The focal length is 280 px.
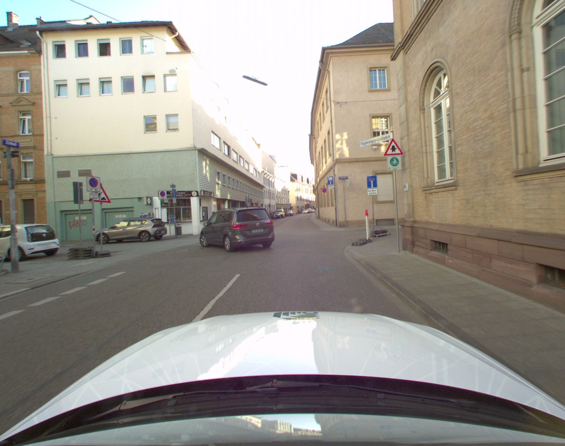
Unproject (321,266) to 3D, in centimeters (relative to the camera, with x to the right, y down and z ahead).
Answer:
(101, 111, 718)

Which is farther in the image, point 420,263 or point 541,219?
point 420,263

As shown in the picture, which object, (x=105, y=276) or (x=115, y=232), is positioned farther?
(x=115, y=232)

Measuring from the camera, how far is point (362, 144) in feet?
28.8

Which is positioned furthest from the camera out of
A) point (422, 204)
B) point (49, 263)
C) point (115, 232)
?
point (115, 232)

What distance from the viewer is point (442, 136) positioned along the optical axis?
636 cm

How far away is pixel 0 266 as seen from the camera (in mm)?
10163

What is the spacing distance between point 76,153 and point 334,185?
19.7m

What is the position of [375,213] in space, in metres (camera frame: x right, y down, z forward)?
(6.96, -0.75, 20.14)

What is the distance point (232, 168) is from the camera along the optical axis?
2967 centimetres

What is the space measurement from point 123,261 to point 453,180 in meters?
10.5

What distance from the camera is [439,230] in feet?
20.4

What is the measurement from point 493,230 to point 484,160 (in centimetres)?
121

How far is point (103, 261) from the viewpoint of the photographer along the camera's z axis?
1027 cm

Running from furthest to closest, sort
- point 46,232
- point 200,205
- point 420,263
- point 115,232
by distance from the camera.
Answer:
point 200,205 → point 115,232 → point 46,232 → point 420,263

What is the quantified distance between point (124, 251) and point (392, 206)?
17045 millimetres

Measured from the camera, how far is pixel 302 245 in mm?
11194

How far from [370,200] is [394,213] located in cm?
202

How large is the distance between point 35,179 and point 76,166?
319 cm

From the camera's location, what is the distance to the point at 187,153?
20.5 m

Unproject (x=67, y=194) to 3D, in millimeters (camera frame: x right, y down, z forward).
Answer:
(-15904, -2156, 21024)

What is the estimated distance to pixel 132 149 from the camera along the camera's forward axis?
68.0 ft

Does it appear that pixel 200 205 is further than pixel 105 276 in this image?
Yes
